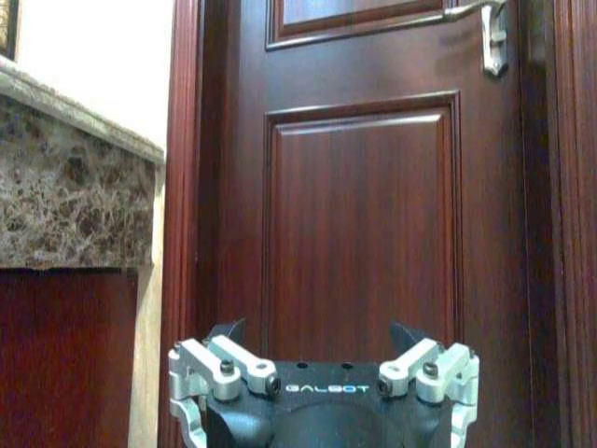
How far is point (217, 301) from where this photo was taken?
77.7cm

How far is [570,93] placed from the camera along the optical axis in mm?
516

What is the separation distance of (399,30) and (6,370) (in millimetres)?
896

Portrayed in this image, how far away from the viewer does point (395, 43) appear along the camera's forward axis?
2.351 feet

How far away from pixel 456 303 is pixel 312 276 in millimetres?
317

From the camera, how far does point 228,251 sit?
2.574 feet

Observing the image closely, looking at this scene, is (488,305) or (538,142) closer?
(538,142)

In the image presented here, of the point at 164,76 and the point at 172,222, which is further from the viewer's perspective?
the point at 164,76

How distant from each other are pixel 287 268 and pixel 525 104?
1.881ft

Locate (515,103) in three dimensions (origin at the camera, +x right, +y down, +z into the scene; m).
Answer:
(0.452, -0.199, 0.637)

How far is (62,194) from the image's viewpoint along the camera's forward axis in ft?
1.664

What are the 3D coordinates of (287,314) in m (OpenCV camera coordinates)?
(-0.035, 0.156, 0.738)

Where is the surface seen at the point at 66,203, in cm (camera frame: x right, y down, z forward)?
(-40.2, -3.2, 51.4)

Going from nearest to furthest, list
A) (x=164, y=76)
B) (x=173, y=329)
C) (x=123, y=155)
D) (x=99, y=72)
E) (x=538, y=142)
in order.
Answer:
1. (x=538, y=142)
2. (x=123, y=155)
3. (x=173, y=329)
4. (x=164, y=76)
5. (x=99, y=72)

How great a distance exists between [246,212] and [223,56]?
0.322m

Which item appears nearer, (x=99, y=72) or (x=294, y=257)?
(x=294, y=257)

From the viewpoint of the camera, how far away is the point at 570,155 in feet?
1.672

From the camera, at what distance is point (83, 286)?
58.5 cm

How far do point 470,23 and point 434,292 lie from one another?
45.9 cm

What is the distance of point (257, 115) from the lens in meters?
0.792

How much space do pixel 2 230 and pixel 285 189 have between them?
0.512 meters

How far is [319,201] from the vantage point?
736mm

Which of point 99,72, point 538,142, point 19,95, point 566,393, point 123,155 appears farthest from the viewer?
point 99,72
